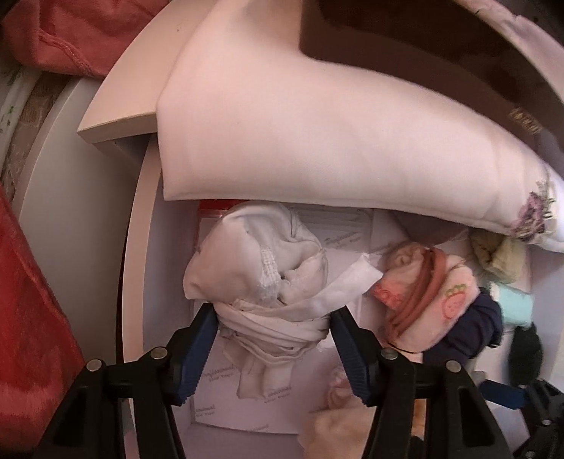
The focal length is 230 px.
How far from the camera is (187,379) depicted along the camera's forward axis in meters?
0.066

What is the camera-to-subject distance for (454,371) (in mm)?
54

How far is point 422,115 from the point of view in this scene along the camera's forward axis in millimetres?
75

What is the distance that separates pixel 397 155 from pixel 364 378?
0.081 meters

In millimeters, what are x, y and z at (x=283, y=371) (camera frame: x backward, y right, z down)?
(-111, 1, 77)

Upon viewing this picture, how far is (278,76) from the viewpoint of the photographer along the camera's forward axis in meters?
0.076

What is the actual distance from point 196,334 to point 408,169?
4.20 inches

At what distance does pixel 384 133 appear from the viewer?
0.246ft

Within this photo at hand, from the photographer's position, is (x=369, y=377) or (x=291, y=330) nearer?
(x=369, y=377)

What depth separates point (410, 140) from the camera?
0.075 metres

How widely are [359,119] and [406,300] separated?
122 mm

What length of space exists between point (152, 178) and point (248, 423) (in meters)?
0.210

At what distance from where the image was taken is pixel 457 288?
11.7cm

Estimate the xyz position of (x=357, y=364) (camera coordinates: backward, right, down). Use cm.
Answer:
(-7.4, 2.9, 5.0)

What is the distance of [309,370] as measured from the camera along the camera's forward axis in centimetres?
16.1

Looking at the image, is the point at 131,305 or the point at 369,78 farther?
the point at 131,305

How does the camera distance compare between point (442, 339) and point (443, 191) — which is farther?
point (442, 339)
